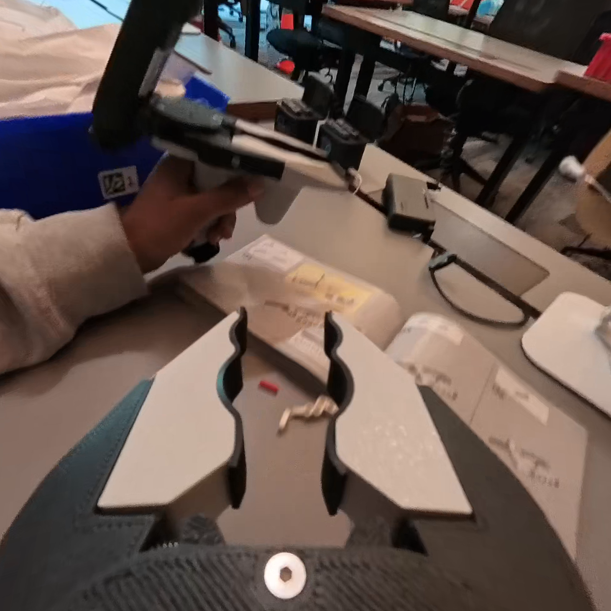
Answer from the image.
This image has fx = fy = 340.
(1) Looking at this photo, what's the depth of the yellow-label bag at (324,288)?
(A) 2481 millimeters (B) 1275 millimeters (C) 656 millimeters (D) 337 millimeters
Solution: D
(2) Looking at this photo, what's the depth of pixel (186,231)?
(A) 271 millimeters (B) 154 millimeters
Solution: A
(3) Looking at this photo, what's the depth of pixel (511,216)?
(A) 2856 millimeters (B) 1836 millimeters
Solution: B
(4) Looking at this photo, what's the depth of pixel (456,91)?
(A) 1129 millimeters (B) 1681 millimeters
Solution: B
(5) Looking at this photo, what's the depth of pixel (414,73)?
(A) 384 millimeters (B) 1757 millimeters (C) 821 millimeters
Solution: B
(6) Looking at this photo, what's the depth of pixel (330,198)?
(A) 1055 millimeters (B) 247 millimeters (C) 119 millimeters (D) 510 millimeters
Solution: D
